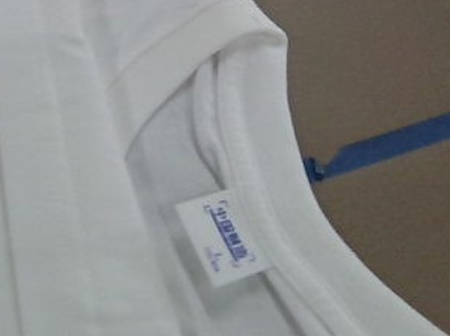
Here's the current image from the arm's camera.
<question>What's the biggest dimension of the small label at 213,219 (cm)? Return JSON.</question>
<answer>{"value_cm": 3.0}</answer>
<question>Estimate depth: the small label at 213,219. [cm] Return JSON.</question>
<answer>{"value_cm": 24.0}</answer>
